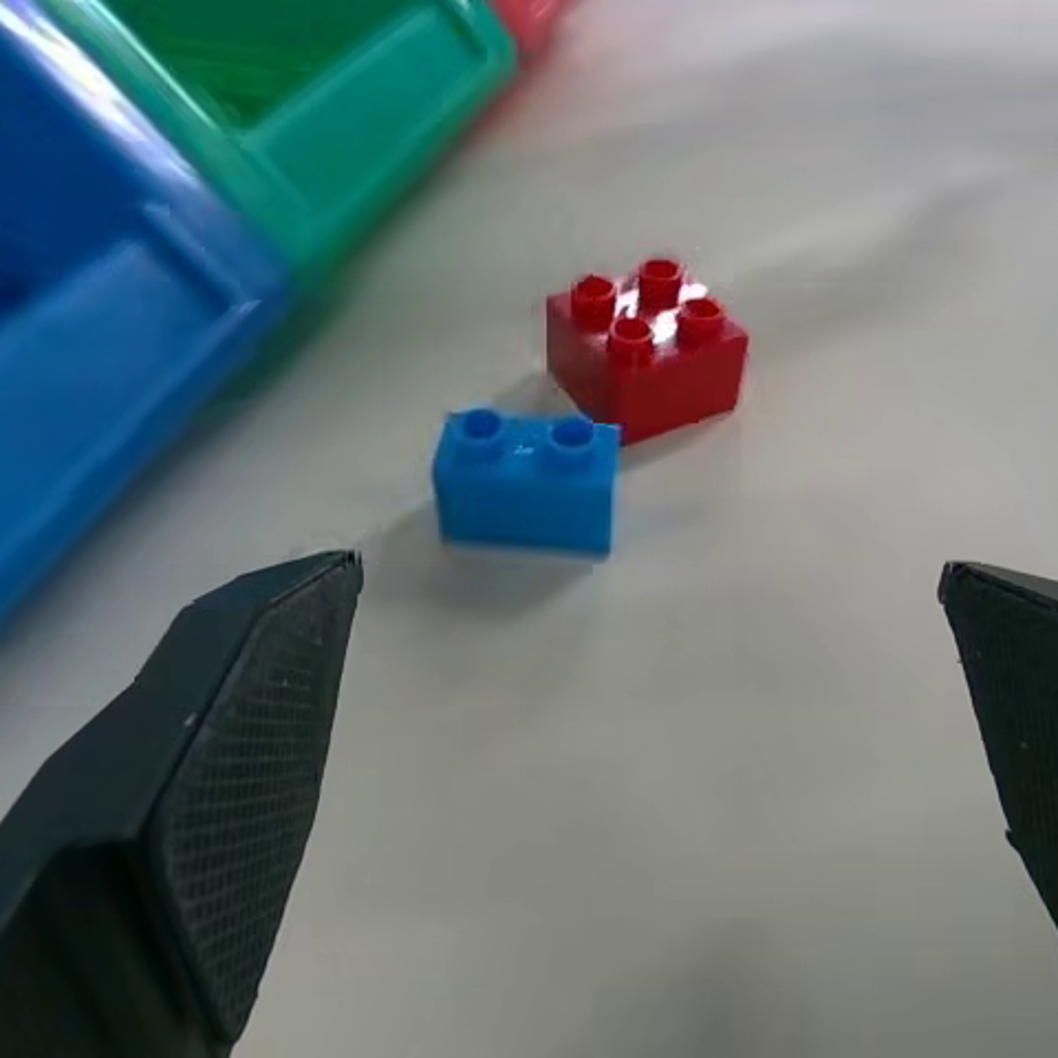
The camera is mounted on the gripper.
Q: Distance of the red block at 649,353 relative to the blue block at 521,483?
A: The estimated distance from the red block at 649,353 to the blue block at 521,483 is 4.3 centimeters.
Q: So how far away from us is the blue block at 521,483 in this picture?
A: Looking through the camera, the blue block at 521,483 is about 16.1 centimeters away.
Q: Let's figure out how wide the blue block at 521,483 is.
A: Edge to edge, the blue block at 521,483 spans 3.3 centimeters.
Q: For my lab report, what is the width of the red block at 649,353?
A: To fit around the red block at 649,353, the fingers should spread 4.3 centimeters.
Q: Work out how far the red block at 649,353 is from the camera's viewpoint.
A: The distance between the lens and the red block at 649,353 is 18.1 centimeters.
